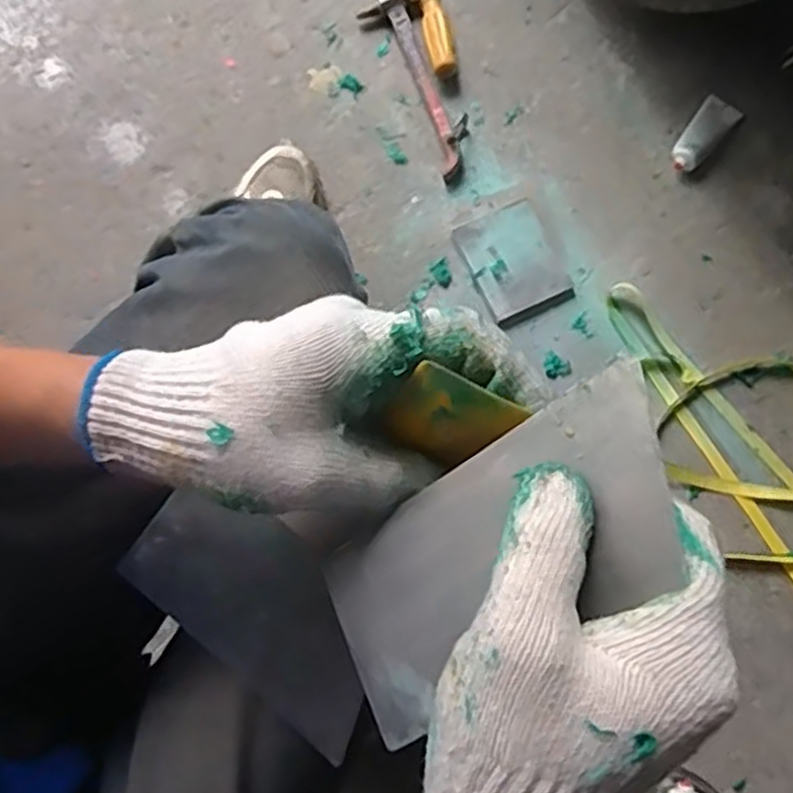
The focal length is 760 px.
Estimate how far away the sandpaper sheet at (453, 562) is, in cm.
25.8
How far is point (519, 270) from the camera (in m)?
0.86
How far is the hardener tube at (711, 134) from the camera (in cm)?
89.0
